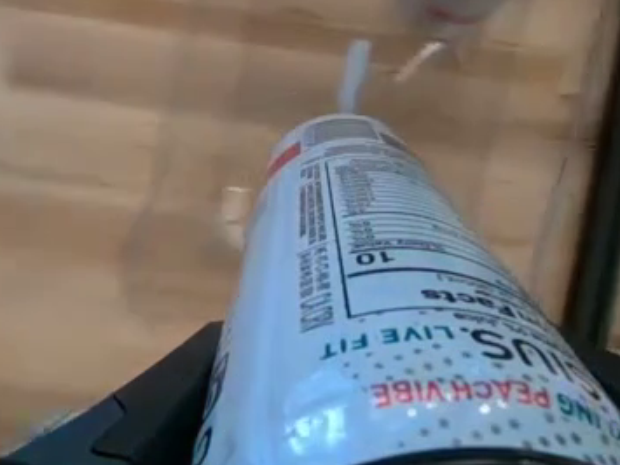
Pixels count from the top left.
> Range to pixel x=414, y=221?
About 101 mm.
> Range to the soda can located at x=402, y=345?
About 69 mm.
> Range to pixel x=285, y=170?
About 148 mm.
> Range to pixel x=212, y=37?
About 311 mm.
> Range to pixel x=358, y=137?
About 160 mm.
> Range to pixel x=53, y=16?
About 310 mm.
